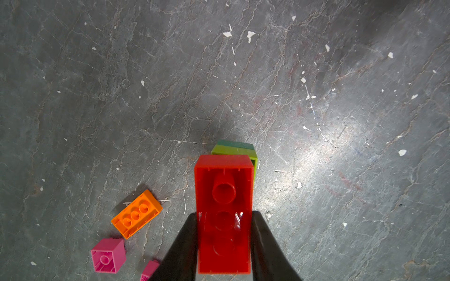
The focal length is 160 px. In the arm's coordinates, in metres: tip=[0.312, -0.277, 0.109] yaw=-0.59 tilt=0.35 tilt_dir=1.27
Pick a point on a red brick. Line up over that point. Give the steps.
Red brick: at (224, 185)
Where the gripper would land: (224, 223)
Offset right in the image ≈ 0.002 m
Offset up in the image ≈ 0.028 m
Image right, in the arm's axes = (cos(yaw), sin(yaw)) = (cos(-0.59), sin(-0.59)) = (0.831, -0.556)
Image up, in the arm's axes = (-sin(yaw), cos(yaw)) = (0.556, 0.831)
Move = offset right * image right + offset up * image up = 0.002 * (0.831, -0.556) + 0.028 * (0.556, 0.831) = (0.017, 0.022) m
New position = tip + move = (0.312, -0.277) + (0.017, 0.022) = (0.329, -0.255) m
Length of the move = sqrt(0.017^2 + 0.022^2) = 0.028 m
Lined up before the move (within 0.02 m)? 0.028 >= 0.02, so no
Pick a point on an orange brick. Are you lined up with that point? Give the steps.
Orange brick: at (136, 213)
Where the gripper would land: (224, 223)
Offset right in the image ≈ -0.127 m
Offset up in the image ≈ -0.061 m, after correcting for the viewing angle (in raw pixels, the point is above the landing spot)
Image right, in the arm's axes = (cos(yaw), sin(yaw)) = (cos(-0.59), sin(-0.59)) = (0.831, -0.556)
Image up, in the arm's axes = (-sin(yaw), cos(yaw)) = (0.556, 0.831)
Move = offset right * image right + offset up * image up = -0.127 * (0.831, -0.556) + (-0.061) * (0.556, 0.831) = (-0.139, 0.020) m
New position = tip + move = (0.312, -0.277) + (-0.139, 0.020) = (0.173, -0.257) m
Length of the move = sqrt((-0.139)^2 + 0.020^2) = 0.140 m
Lined up (within 0.02 m)? 0.140 >= 0.02, so no
